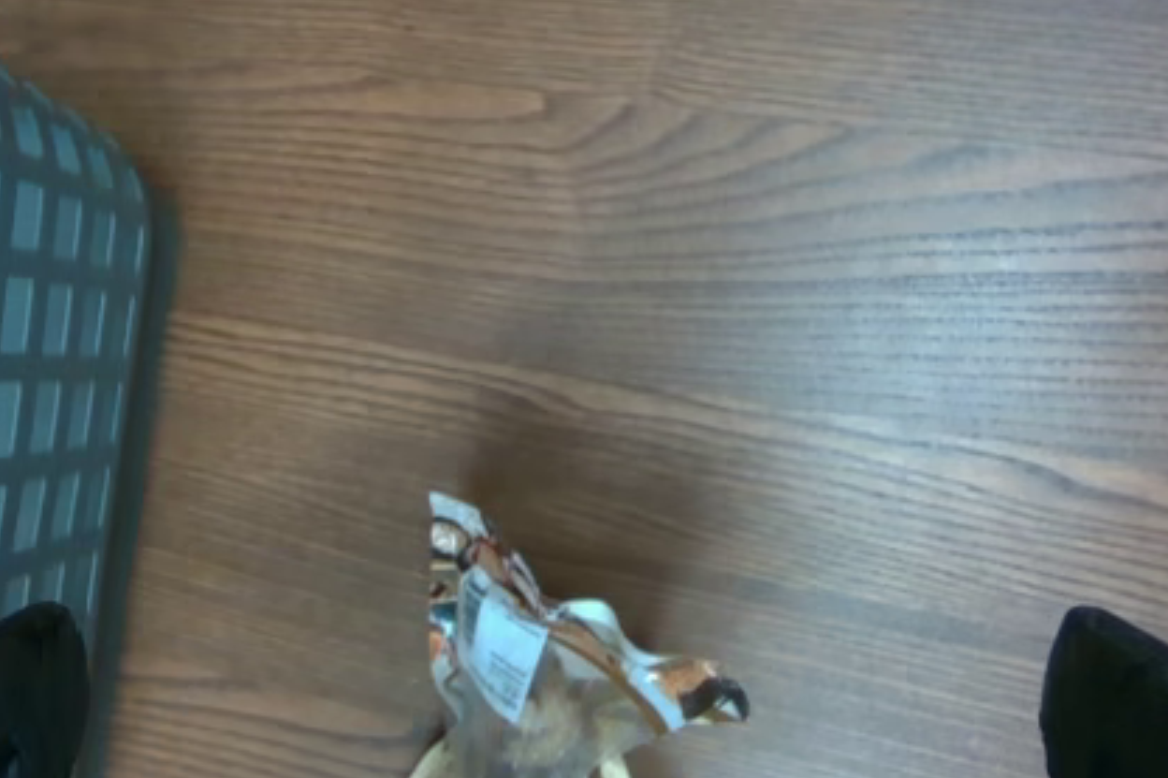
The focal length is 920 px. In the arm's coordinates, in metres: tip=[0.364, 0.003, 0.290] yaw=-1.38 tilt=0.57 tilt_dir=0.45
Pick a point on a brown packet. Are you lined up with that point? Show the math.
Brown packet: at (562, 697)
Where the gripper would land: (663, 479)
Offset right in the image ≈ -0.030 m
Offset up in the image ≈ -0.067 m
Image right, in the arm's axes = (cos(yaw), sin(yaw)) = (cos(-1.38), sin(-1.38)) = (0.190, -0.982)
Image up, in the arm's axes = (-sin(yaw), cos(yaw)) = (0.982, 0.190)
Move = offset right × image right + offset up × image up = -0.030 × (0.190, -0.982) + (-0.067) × (0.982, 0.190) = (-0.071, 0.017) m
Goal = tip + move = (0.364, 0.003) + (-0.071, 0.017) = (0.293, 0.020) m
Length of the move = √((-0.071)² + 0.017²) = 0.073 m
Lined up (within 0.02 m)? 0.073 ≥ 0.02, so no
